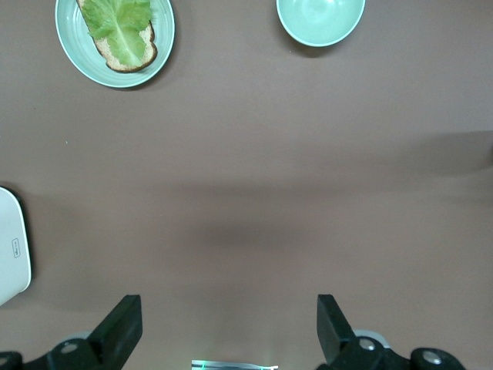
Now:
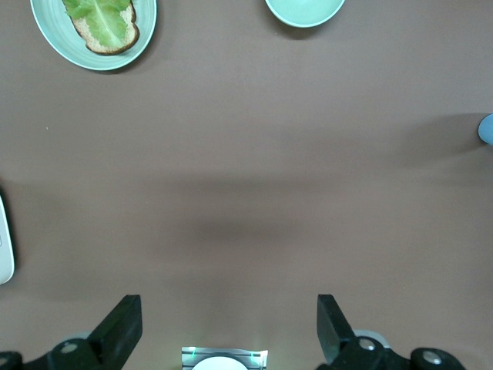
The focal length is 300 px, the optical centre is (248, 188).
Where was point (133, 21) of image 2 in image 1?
[152, 40]
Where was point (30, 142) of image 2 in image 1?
[50, 156]
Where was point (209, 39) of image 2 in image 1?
[224, 57]
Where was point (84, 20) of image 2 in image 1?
[105, 40]
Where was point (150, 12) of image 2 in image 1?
[168, 32]
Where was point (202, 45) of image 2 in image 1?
[218, 63]
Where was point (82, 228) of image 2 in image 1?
[96, 240]
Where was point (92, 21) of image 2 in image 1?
[113, 41]
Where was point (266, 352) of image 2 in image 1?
[276, 367]
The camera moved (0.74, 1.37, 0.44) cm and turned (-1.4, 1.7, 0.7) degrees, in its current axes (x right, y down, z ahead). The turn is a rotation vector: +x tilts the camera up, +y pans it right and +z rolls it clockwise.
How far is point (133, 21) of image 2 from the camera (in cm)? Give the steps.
Match in image 1: (152, 40)
Lens distortion: small
With the camera's turn undone = (152, 40) rotated by (1.4, -1.7, -0.7) degrees = (139, 30)
Parallax in y = 30 - 21 = 9 px, too small to triangulate
Depth by eye ~ 49.0 cm
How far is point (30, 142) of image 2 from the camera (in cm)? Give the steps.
Match in image 1: (50, 156)
Lens distortion: small
With the camera's turn undone = (50, 156) rotated by (1.4, -1.7, -0.7) degrees = (36, 150)
Parallax in y = 150 - 142 = 8 px, too small to triangulate
Depth by eye ~ 55.3 cm
